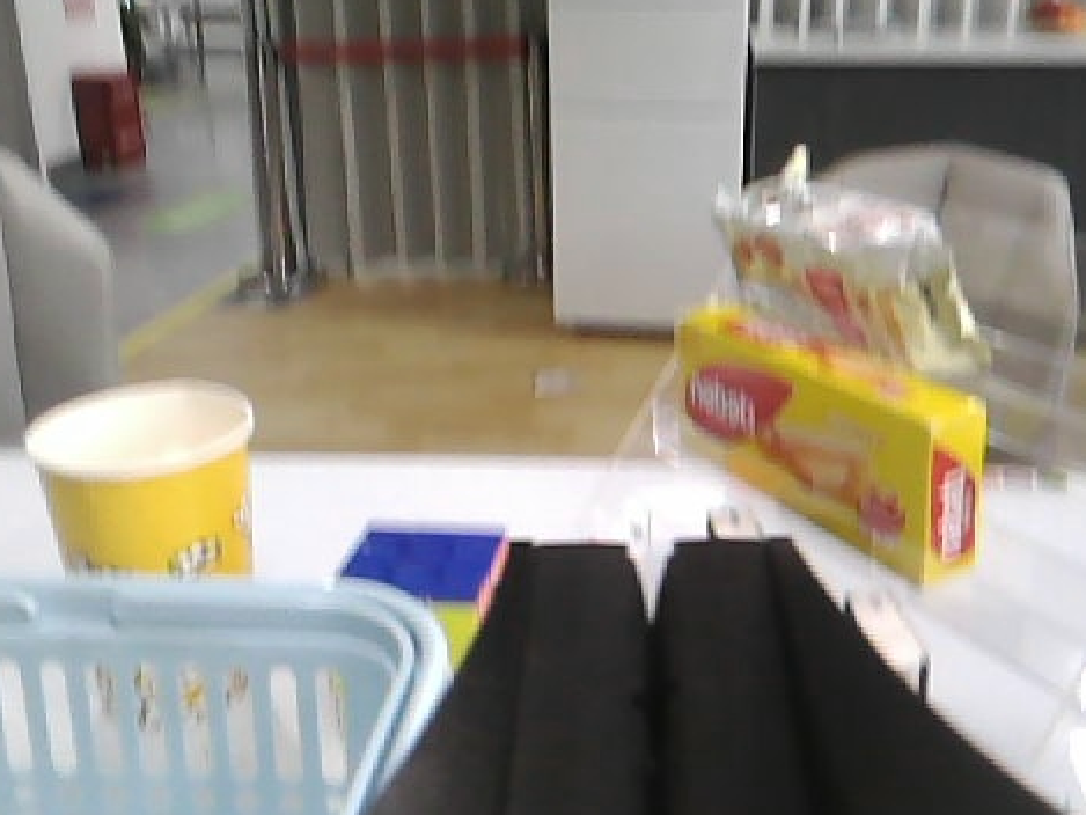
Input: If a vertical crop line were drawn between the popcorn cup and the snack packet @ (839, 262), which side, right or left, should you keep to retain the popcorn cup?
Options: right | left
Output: left
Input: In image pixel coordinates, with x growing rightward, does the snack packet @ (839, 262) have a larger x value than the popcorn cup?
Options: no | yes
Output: yes
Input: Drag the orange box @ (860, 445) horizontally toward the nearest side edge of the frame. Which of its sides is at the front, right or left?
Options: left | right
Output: right
